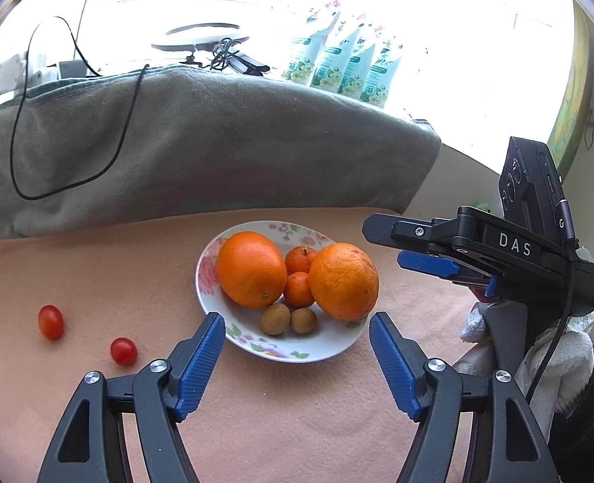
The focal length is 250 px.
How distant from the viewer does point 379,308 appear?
0.277 m

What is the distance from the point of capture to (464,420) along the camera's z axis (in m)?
0.170

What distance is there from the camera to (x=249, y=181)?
30.3 cm

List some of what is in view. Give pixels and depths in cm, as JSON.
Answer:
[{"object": "white floral plate", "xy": [211, 273], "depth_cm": 23.0}, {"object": "peach cloth", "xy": [302, 406], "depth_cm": 17.1}, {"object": "grey blanket", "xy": [205, 144], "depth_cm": 23.7}, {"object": "packets", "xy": [343, 67], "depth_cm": 40.1}]

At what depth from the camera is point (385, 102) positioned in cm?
47.7

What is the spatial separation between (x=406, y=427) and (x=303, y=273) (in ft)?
0.605

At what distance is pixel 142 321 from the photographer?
19.0 cm

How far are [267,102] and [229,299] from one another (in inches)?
8.34

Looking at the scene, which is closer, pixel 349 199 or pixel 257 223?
pixel 257 223

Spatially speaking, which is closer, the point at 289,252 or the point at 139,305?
the point at 139,305

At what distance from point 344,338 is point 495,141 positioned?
2.243 meters

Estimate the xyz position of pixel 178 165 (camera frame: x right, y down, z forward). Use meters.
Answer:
(-0.126, -0.082, 0.236)

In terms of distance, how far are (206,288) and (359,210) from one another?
0.306 meters

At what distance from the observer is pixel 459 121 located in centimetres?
134.2

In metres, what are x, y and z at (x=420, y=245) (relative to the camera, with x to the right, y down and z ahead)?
(0.068, 0.002, 0.124)

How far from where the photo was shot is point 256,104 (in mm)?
239

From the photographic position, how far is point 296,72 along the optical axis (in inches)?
15.48

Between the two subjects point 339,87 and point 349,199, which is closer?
point 349,199
